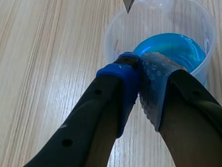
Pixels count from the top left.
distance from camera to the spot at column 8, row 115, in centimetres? 33.1
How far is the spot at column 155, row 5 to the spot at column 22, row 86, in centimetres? 20.7
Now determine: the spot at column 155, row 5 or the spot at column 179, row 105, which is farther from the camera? spot at column 155, row 5
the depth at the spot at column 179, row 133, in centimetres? 9.7
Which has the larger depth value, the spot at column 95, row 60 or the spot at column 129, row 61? spot at column 95, row 60
